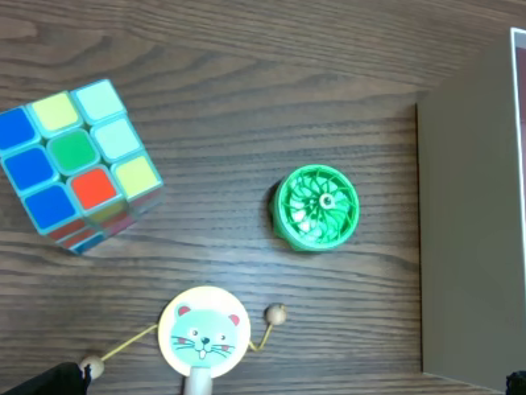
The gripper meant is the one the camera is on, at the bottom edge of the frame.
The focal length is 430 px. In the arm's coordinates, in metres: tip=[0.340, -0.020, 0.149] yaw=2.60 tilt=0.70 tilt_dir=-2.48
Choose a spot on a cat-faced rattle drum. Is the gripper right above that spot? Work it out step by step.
Cat-faced rattle drum: at (204, 337)
Spot straight below the gripper: (216, 342)
Error right in the image ≈ -0.007 m
Error up in the image ≈ 0.003 m
Image right, in the arm's axes = (cos(yaw), sin(yaw)) = (cos(2.60), sin(2.60)) = (-0.857, 0.516)
Image up, in the arm's axes = (-sin(yaw), cos(yaw)) = (-0.516, -0.857)
Move = error right × image right + error up × image up = -0.007 × (-0.857, 0.516) + 0.003 × (-0.516, -0.857) = (0.004, -0.006) m
Goal = tip + move = (0.340, -0.020) + (0.004, -0.006) = (0.344, -0.026) m
Length of the move = √(0.004² + (-0.006)²) = 0.007 m
Lined up (within 0.02 m)? 0.007 < 0.02, so yes
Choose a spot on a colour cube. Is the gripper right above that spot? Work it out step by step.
Colour cube: at (75, 164)
Spot straight below the gripper: (216, 342)
Error right in the image ≈ -0.069 m
Error up in the image ≈ 0.078 m
Image right, in the arm's axes = (cos(yaw), sin(yaw)) = (cos(2.60), sin(2.60)) = (-0.857, 0.516)
Image up, in the arm's axes = (-sin(yaw), cos(yaw)) = (-0.516, -0.857)
Move = error right × image right + error up × image up = -0.069 × (-0.857, 0.516) + 0.078 × (-0.516, -0.857) = (0.019, -0.102) m
Goal = tip + move = (0.340, -0.020) + (0.019, -0.102) = (0.359, -0.122) m
Length of the move = √(0.019² + (-0.102)²) = 0.104 m
Lined up (within 0.02 m)? 0.104 ≥ 0.02, so no
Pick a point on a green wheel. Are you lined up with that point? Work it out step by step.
Green wheel: at (318, 208)
Spot straight below the gripper: (216, 342)
Error right in the image ≈ 0.055 m
Error up in the image ≈ 0.077 m
Image right, in the arm's axes = (cos(yaw), sin(yaw)) = (cos(2.60), sin(2.60)) = (-0.857, 0.516)
Image up, in the arm's axes = (-sin(yaw), cos(yaw)) = (-0.516, -0.857)
Move = error right × image right + error up × image up = 0.055 × (-0.857, 0.516) + 0.077 × (-0.516, -0.857) = (-0.087, -0.038) m
Goal = tip + move = (0.340, -0.020) + (-0.087, -0.038) = (0.253, -0.058) m
Length of the move = √((-0.087)² + (-0.038)²) = 0.095 m
Lined up (within 0.02 m)? 0.095 ≥ 0.02, so no
